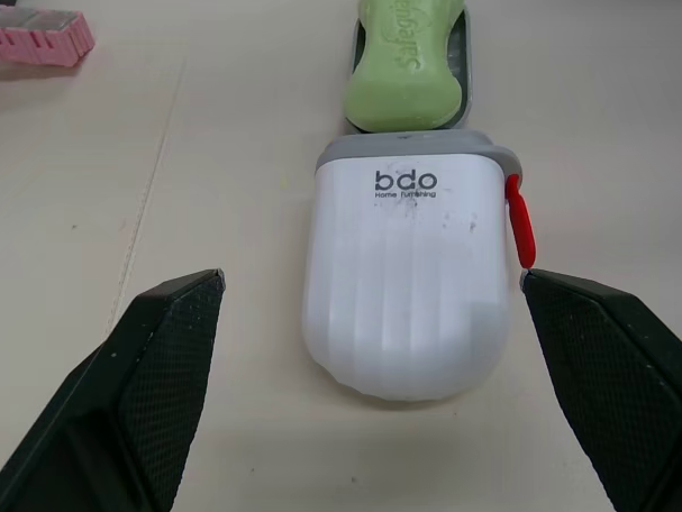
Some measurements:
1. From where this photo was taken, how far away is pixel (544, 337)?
Looking through the camera, pixel (544, 337) is about 94 mm away.
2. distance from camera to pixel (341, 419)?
From the viewpoint of this photo, pixel (341, 419) is 149 mm away.
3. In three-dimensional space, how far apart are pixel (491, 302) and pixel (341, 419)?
Going straight from pixel (491, 302) to pixel (341, 419) covers 64 mm.
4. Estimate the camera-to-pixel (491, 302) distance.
Pixel (491, 302) has a depth from the camera of 131 mm.
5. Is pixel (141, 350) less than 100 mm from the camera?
Yes
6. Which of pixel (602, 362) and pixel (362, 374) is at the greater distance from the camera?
Between pixel (602, 362) and pixel (362, 374), the one lying at greater depth is pixel (362, 374).
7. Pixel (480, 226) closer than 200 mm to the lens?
Yes
